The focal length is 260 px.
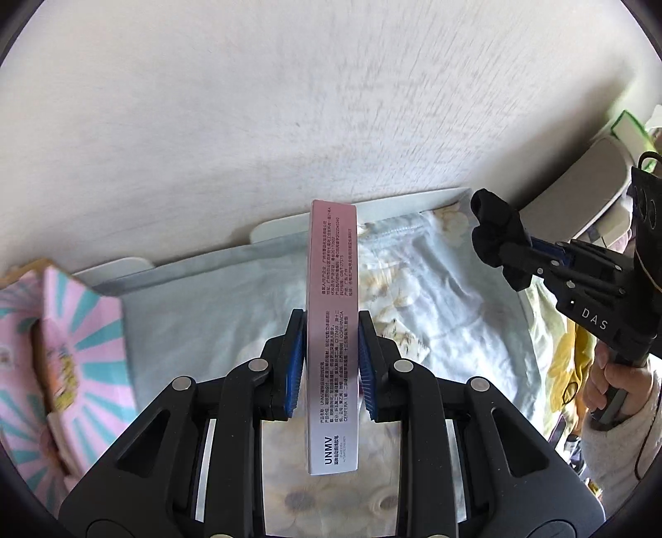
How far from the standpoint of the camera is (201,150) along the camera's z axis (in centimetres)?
13.9

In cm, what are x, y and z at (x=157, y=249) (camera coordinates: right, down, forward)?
(-15.4, -1.0, 19.0)

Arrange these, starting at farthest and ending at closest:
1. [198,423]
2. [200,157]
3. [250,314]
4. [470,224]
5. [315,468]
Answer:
[470,224] → [250,314] → [200,157] → [315,468] → [198,423]

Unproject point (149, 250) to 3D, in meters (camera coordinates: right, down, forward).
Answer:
(-0.158, -0.010, 0.184)

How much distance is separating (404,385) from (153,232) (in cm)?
20.5

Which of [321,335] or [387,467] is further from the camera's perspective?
[387,467]

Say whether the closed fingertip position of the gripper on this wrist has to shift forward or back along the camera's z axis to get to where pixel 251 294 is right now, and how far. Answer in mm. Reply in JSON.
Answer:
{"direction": "forward", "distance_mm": 78}

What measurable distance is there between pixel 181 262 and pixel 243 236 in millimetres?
66

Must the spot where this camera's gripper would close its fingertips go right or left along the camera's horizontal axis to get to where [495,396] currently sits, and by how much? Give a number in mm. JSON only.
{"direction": "right", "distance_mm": 47}

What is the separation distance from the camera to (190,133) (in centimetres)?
12.3

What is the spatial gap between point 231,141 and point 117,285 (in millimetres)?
171

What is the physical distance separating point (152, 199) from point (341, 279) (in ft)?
0.476

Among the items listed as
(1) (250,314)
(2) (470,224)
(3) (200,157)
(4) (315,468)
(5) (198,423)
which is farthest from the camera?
(2) (470,224)

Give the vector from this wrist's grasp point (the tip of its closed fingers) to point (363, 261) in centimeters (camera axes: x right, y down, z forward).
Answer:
(3.5, -3.5, 12.6)

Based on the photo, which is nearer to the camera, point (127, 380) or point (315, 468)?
point (315, 468)

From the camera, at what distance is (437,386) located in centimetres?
6.1

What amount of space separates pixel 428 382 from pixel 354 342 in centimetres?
4.2

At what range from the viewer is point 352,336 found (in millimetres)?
102

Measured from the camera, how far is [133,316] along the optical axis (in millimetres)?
174

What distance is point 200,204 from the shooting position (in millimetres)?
179

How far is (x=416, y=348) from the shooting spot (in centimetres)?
21.4

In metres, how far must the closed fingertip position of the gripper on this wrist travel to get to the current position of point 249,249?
0.125

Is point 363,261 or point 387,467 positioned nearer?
point 387,467

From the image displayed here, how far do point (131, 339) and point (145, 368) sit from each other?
0.029 metres

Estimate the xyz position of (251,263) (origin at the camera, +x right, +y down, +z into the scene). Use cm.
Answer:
(-6.9, 0.2, 21.9)

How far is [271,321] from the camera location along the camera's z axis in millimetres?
203

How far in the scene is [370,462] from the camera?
0.554 ft
